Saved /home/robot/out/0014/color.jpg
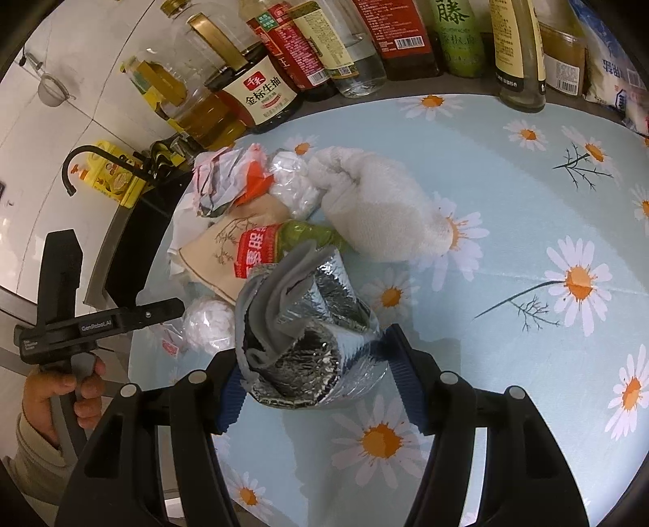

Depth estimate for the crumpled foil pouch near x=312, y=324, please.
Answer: Looks like 7.5 cm.
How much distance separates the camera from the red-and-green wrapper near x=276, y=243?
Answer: 15.1 cm or so.
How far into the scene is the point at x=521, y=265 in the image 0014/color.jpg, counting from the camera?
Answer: 11.5 cm.
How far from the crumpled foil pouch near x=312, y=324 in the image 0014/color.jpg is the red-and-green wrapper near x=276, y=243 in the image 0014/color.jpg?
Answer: About 8.6 cm apart.
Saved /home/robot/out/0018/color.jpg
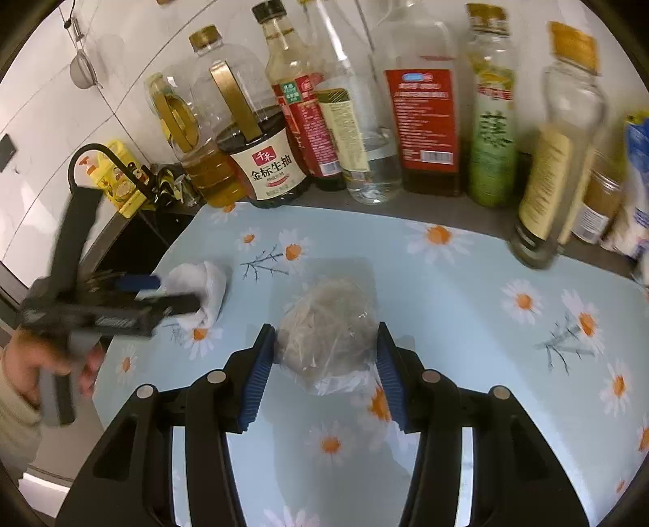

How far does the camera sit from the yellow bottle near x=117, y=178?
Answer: About 51.4 cm.
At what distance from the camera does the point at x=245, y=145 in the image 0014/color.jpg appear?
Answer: I'd say 32.4 cm.
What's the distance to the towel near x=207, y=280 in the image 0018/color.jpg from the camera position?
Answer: The towel near x=207, y=280 in the image 0018/color.jpg sits about 22.0 cm away.
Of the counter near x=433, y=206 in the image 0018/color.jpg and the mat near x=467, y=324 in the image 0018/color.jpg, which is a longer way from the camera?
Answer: That would be the counter.
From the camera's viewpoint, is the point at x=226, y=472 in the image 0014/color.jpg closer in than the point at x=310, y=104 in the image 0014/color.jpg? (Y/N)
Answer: Y.
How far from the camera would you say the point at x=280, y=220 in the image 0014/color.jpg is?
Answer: It's roughly 17.3 cm from the lens.
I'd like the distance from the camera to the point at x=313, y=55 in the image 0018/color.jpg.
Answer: Looks like 16.2 cm.
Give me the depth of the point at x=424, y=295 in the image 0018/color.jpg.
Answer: It's roughly 19.0 cm from the lens.
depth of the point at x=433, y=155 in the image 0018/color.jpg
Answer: 20.7 cm from the camera.
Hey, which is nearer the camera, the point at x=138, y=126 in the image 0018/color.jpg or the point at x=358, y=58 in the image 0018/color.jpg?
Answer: The point at x=358, y=58 in the image 0018/color.jpg is in front.
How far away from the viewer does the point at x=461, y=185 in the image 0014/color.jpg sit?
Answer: I'd estimate 15.1 cm.
